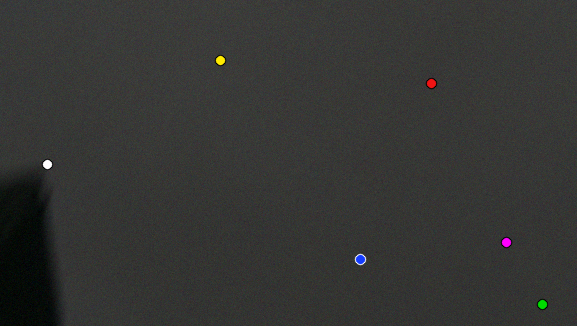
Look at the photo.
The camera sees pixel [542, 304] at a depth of 0.168 meters.
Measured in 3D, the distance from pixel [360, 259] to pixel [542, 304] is 0.046 meters.
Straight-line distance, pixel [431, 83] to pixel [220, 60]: 0.063 meters.
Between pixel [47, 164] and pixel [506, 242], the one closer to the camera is pixel [506, 242].
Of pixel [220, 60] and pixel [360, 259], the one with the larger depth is pixel [220, 60].
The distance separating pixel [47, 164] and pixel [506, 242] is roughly 0.127 meters.
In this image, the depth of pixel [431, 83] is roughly 0.201 meters.
